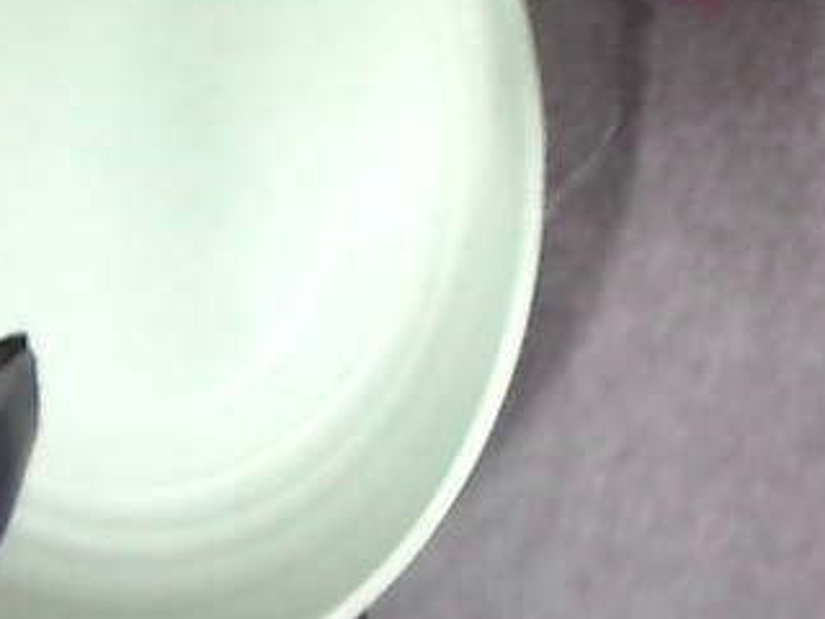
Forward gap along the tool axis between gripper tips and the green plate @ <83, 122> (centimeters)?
10.7
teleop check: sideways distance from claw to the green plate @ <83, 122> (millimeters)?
77 left
